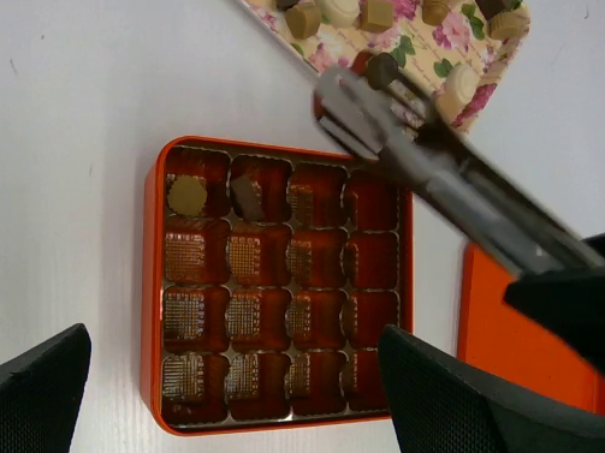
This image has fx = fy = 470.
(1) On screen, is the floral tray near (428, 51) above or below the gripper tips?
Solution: Above
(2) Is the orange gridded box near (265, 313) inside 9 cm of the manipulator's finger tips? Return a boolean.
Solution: False
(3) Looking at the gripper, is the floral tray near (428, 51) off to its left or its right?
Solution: Right
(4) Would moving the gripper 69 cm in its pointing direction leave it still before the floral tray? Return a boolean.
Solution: False
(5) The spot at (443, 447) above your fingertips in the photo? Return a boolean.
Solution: False
